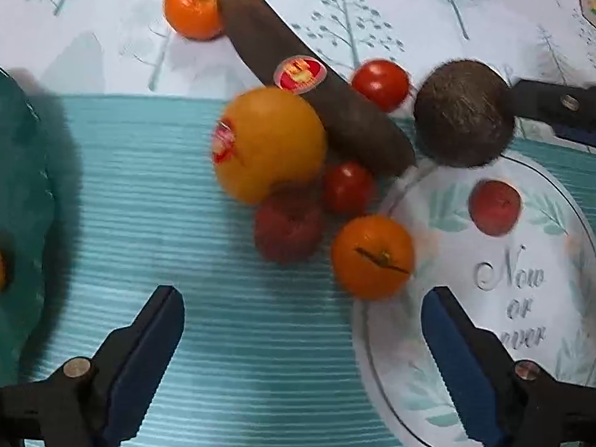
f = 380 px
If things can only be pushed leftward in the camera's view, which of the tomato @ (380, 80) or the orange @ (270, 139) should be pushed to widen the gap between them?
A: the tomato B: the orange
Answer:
B
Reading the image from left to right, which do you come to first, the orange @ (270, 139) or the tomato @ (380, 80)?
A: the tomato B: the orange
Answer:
B
